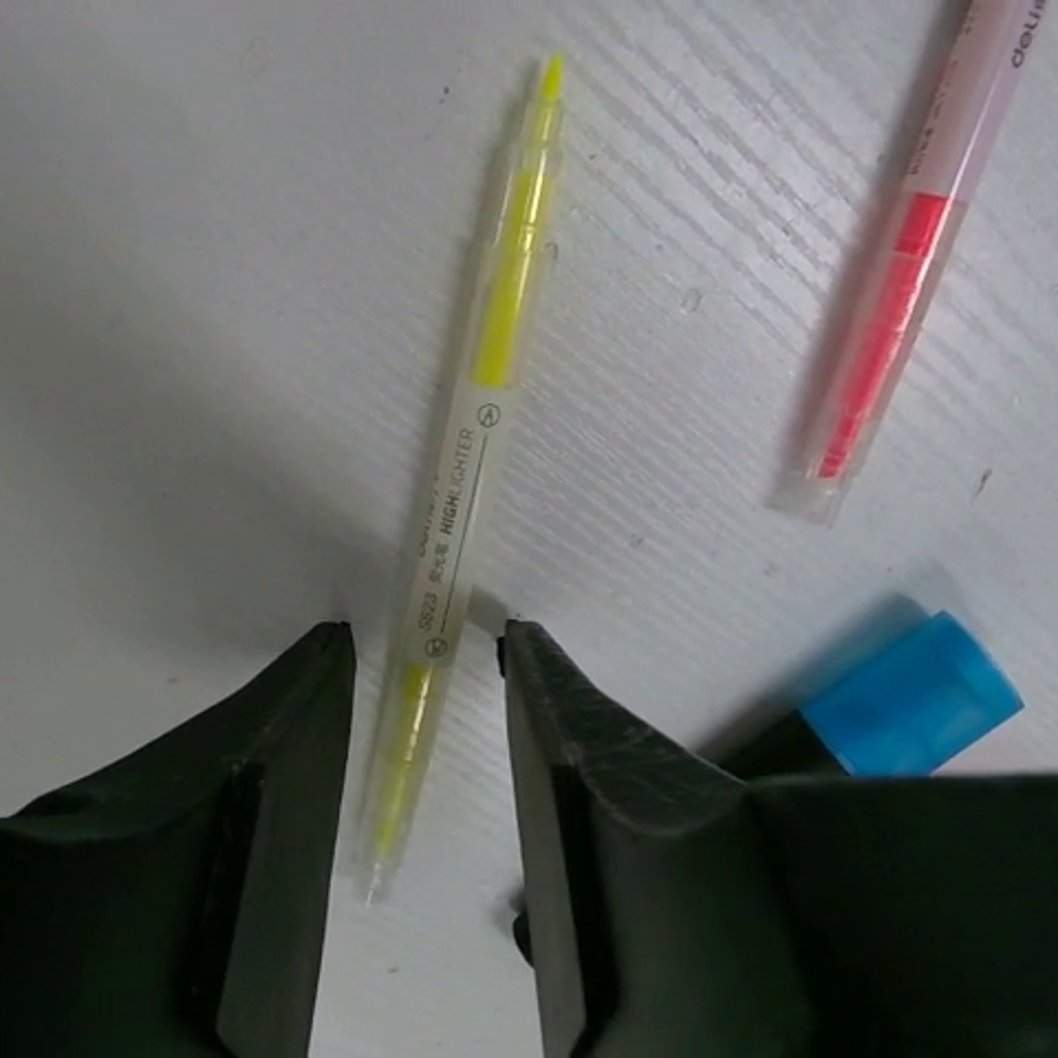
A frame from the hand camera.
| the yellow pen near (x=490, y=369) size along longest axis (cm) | 15.2 |
